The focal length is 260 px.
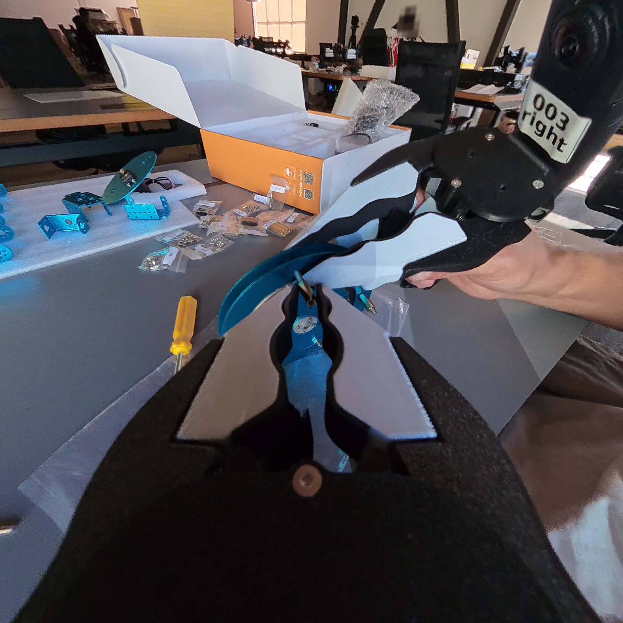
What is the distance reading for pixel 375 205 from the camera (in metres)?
0.167

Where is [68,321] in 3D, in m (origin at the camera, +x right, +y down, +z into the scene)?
(-0.244, 0.010, 0.263)

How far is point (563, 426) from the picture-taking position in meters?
0.289

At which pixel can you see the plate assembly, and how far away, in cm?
(266, 273), 14.8 cm

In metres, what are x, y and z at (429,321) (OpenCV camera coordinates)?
(0.128, 0.011, 0.284)

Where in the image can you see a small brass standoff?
(304, 288)

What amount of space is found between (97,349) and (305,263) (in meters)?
0.222

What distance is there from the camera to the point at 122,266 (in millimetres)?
329

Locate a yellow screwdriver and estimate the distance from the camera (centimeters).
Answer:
(183, 323), 25.2 centimeters

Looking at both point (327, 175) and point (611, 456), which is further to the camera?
point (327, 175)

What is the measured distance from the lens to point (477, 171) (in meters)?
0.155

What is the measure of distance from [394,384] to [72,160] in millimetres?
1813

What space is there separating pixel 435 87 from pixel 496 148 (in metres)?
2.248

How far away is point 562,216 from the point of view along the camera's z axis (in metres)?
2.255

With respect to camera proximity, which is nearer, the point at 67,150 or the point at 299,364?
the point at 299,364

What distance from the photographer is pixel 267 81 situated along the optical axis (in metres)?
0.703

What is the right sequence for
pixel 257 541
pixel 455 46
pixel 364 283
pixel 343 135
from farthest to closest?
pixel 455 46
pixel 343 135
pixel 364 283
pixel 257 541

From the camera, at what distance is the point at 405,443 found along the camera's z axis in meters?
0.062

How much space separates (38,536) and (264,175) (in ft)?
1.598

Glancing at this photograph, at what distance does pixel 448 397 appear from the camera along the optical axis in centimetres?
7.3
